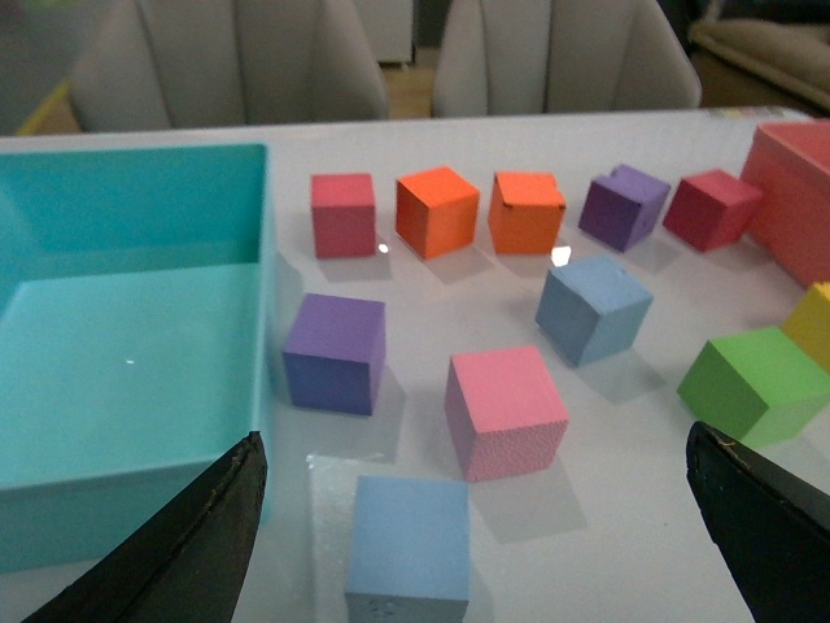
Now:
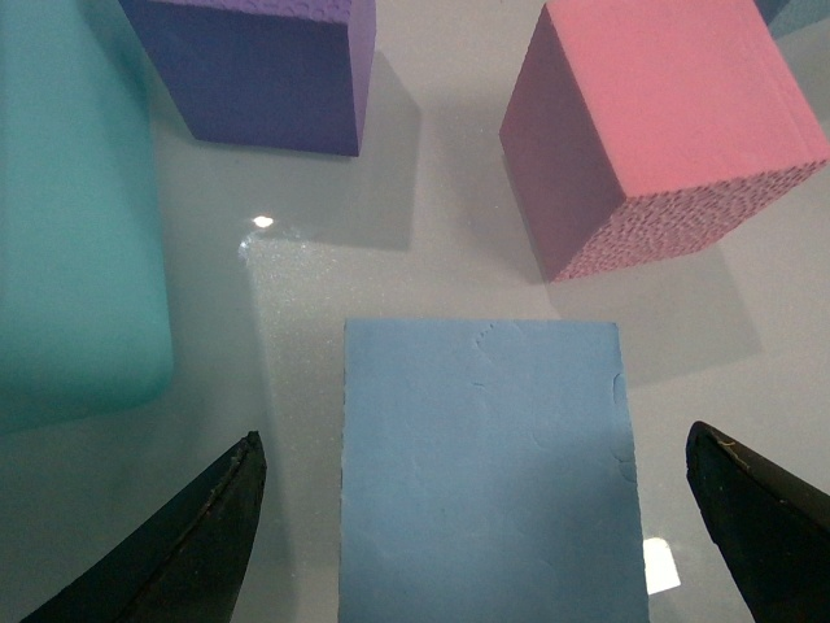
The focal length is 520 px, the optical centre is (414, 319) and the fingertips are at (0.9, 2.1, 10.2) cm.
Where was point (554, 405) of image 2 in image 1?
[438, 512]
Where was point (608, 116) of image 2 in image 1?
[472, 400]
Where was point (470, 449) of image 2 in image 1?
[403, 526]
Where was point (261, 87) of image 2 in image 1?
[330, 385]
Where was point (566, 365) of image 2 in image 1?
[444, 497]
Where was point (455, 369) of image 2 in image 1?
[400, 496]
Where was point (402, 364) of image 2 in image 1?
[379, 493]
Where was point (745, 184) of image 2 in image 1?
[533, 429]
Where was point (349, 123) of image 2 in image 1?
[368, 401]
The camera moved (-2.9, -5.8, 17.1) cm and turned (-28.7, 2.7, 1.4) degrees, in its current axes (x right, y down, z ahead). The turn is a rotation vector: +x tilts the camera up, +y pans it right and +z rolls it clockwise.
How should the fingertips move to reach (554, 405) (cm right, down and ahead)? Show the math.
Same point in image 1: (438, 512)
Lens distortion: small
Corrected for the turn = (438, 512) rotated by (28.7, -2.7, -1.4) degrees = (414, 242)
Shift in y = 242 - 405 = -163 px
Pixels from centre = 242 - 319 = -77 px
Depth = (focal length * move down - pixels from centre * move ahead) / shift = (520 * (-5.8) - (-77) * 17.1) / (-163) = (-3016 - (-1316.7)) / (-163) = -1699.3 / (-163) = 10.4 cm
Right of the camera = (x - centre x) * depth / focal length = (554 - 414) * 10.4 / 520 = 2.8 cm
Down from the camera = (y - centre y) * depth / focal length = (405 - 319) * 10.4 / 520 = 1.7 cm
From the fingertips = (right, down, depth) - fingertips = (2.8, 1.7, 10.4) - (0.9, 2.1, 10.2) = (1.9, -0.4, 0.2) cm
Between the fingers? yes
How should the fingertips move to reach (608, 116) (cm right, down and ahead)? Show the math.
Same point in image 1: (472, 400)
Lens distortion: small
Corrected for the turn = (472, 400) rotated by (28.7, -2.7, -1.4) degrees = (448, 130)
Shift in x = 448 - 608 = -160 px
Pixels from centre = 448 - 414 = 34 px
Depth = (focal length * move right - pixels from centre * move ahead) / shift = (520 * (-2.9) - 34 * 17.1) / (-160) = (-1508 - 581.4) / (-160) = -2089.4 / (-160) = 13.1 cm
Right of the camera = (x - centre x) * depth / focal length = (608 - 414) * 13.1 / 520 = 4.9 cm
Down from the camera = (y - centre y) * depth / focal length = (116 - 319) * 13.1 / 520 = -5.1 cm
From the fingertips = (right, down, depth) - fingertips = (4.9, -5.1, 13.1) - (0.9, 2.1, 10.2) = (4.0, -7.2, 2.9) cm
Between the fingers? no
